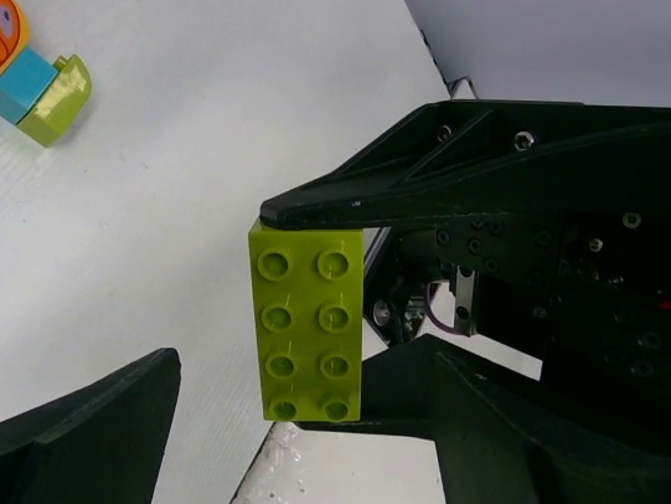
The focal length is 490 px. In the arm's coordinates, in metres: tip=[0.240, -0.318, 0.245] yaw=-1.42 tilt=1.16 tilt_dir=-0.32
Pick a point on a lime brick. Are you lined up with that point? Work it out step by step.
Lime brick: pixel (306, 273)
Where the gripper would land if lowered vertically: (299, 360)
Gap right in the image ≈ -0.010 m
Gap up in the image ≈ 0.025 m
Image right, in the arm's axes = (cos(yaw), sin(yaw)) = (cos(-1.42), sin(-1.42)) = (0.150, -0.989)
Image up, in the arm's axes = (-sin(yaw), cos(yaw)) = (0.989, 0.150)
Move = gap right × image right + gap up × image up = -0.010 × (0.150, -0.989) + 0.025 × (0.989, 0.150) = (0.023, 0.014) m
New position = tip + move = (0.240, -0.318) + (0.023, 0.014) = (0.263, -0.304) m
Length of the move = √(0.023² + 0.014²) = 0.027 m
Lined up (within 0.02 m)? 0.027 ≥ 0.02, so no
